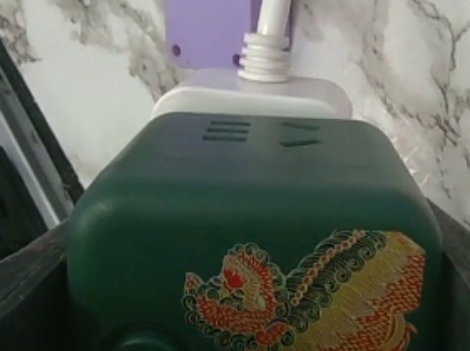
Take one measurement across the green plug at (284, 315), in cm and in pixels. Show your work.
True size ≈ 5.4 cm
Endpoints: (72, 310), (439, 319)
Apparent size = √((439 - 72)² + (319 - 310)²) = 367 px
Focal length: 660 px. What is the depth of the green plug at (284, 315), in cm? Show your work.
Distance from the camera = focal length × true size / apparent size = 660 × 5.4 / 367 = 9.7 cm
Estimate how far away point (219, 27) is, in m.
0.29
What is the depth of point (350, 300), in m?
0.10
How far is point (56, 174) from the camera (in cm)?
40.0
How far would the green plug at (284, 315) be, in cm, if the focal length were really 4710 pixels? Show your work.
Distance from the camera = focal length × true size / apparent size = 4710 × 5.4 / 367 = 69.3 cm
